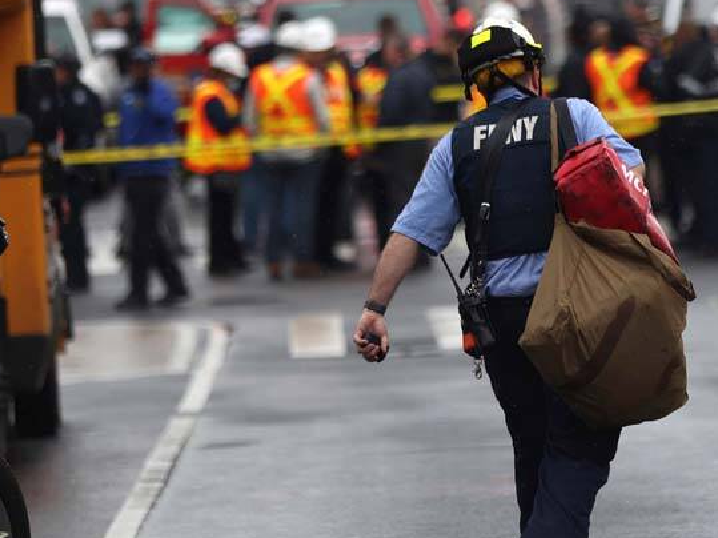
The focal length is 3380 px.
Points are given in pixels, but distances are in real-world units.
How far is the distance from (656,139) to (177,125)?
4036mm

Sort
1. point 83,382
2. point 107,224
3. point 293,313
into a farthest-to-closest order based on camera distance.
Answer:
1. point 107,224
2. point 293,313
3. point 83,382

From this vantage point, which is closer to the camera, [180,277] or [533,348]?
[533,348]

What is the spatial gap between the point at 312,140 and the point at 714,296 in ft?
14.1

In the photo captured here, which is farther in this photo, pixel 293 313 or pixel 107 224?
pixel 107 224

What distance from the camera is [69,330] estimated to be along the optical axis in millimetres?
17730

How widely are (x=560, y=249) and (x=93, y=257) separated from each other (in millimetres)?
21609

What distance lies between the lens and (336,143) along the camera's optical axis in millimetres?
27087

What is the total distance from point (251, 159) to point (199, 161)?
45cm

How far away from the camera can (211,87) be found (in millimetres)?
27109

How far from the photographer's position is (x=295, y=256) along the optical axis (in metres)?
27.4

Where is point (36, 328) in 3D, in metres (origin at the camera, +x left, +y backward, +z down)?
(1.45, -15.35, 0.27)

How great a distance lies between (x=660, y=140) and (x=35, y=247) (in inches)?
536

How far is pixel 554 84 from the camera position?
1211 inches

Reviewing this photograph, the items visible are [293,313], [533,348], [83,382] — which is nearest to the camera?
[533,348]

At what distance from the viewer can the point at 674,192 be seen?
28.5 meters

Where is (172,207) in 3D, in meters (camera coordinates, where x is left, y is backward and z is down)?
(1.37, -25.03, -0.46)

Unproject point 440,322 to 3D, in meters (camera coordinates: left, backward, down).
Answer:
(-0.55, -22.75, 0.36)

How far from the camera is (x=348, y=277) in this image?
27373mm

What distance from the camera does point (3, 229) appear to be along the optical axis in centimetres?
870

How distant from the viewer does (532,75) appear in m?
9.84

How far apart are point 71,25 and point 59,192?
20.3m
